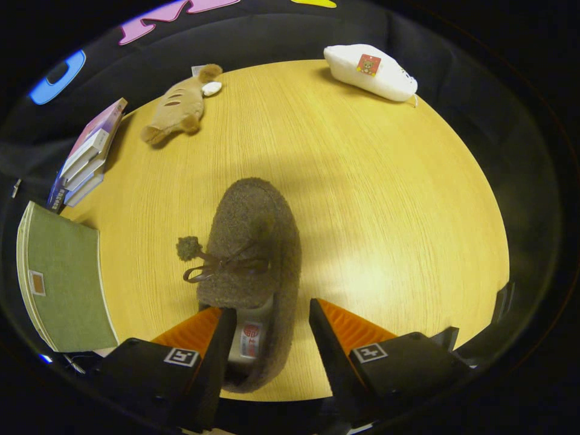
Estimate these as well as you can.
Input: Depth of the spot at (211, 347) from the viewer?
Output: 7.5 cm
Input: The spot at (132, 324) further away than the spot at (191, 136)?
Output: No
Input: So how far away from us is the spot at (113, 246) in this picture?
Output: 23.9 cm
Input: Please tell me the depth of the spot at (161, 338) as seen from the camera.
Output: 7.3 cm
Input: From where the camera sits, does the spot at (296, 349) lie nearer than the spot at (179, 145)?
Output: Yes
